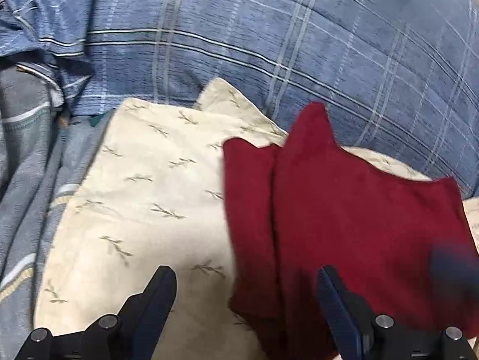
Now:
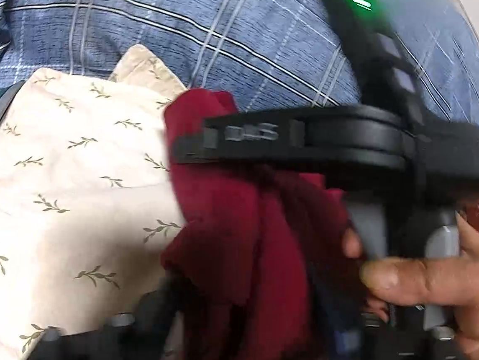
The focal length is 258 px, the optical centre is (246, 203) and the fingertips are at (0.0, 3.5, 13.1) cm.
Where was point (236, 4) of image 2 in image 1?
[297, 39]
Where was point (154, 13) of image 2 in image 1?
[228, 50]
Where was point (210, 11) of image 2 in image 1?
[276, 47]
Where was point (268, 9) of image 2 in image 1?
[324, 40]
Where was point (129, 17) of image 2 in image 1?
[206, 54]
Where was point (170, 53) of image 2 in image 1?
[246, 84]
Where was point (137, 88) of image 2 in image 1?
[221, 116]
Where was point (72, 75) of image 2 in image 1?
[158, 104]
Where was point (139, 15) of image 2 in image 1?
[215, 51]
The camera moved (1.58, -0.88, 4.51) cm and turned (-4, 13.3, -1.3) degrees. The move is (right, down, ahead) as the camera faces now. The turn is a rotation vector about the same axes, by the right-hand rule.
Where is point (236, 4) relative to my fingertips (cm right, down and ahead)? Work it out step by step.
In image 1: (297, 39)
Lens distortion: too large to triangulate
Depth: about 21.0 cm
Right of the camera: about -1.0 cm
Down from the camera: about -20.6 cm
From the fingertips = (right, down, depth) - fingertips = (-1.0, -20.6, 21.0) - (0.0, 3.5, 13.1) = (-1.0, -24.1, 7.9) cm
Between the fingers? no
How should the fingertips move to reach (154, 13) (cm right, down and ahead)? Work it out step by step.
In image 1: (228, 50)
Lens distortion: too large to triangulate
Depth: about 19.1 cm
Right of the camera: about -9.0 cm
Down from the camera: about -18.5 cm
From the fingertips = (right, down, depth) - fingertips = (-9.0, -18.5, 19.1) - (0.0, 3.5, 13.1) = (-9.0, -22.0, 6.0) cm
Between the fingers? no
